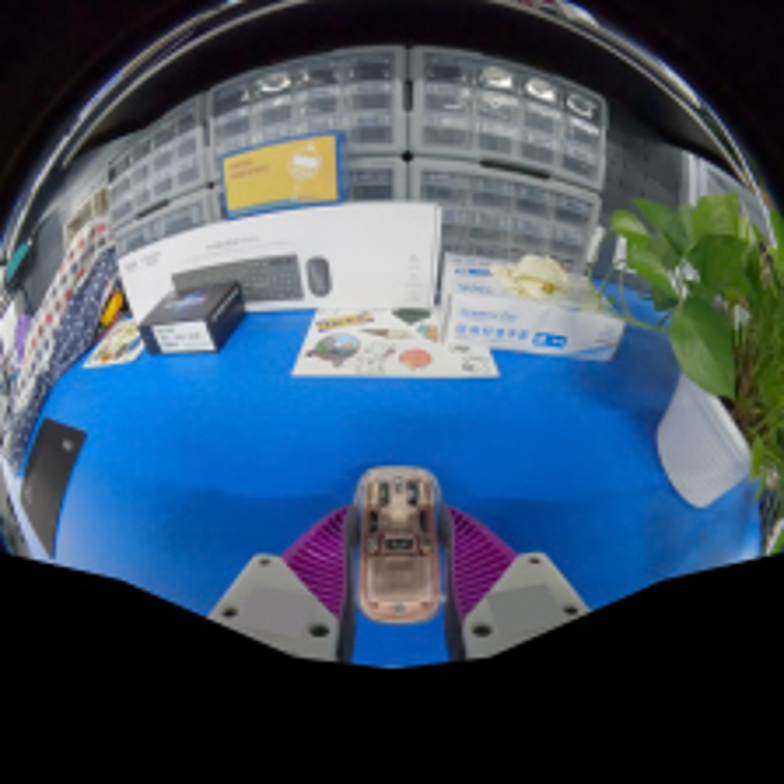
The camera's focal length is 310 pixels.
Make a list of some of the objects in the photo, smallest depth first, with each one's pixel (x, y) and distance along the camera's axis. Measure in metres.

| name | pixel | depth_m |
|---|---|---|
| yellow box | [309, 169] | 0.265 |
| small black box | [197, 320] | 0.305 |
| clear plastic drawer cabinet | [365, 176] | 0.324 |
| white keyboard box | [348, 253] | 0.341 |
| sticker sheet | [341, 344] | 0.341 |
| clear plastic drawer cabinet | [495, 215] | 0.352 |

